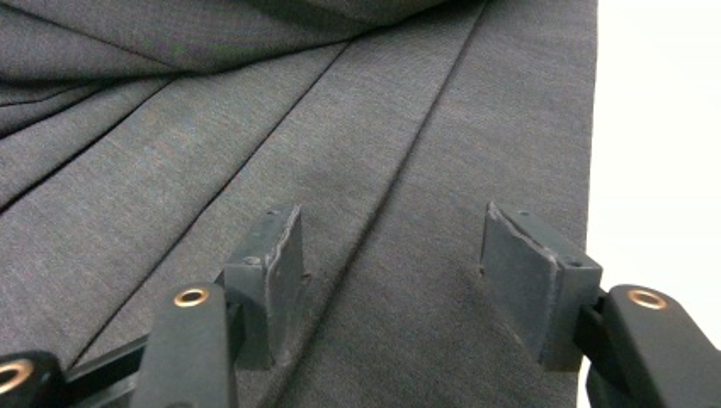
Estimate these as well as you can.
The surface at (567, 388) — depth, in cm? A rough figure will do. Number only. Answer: 8
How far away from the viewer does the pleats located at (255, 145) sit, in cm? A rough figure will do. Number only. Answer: 15
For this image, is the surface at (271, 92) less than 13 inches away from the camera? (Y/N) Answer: Y
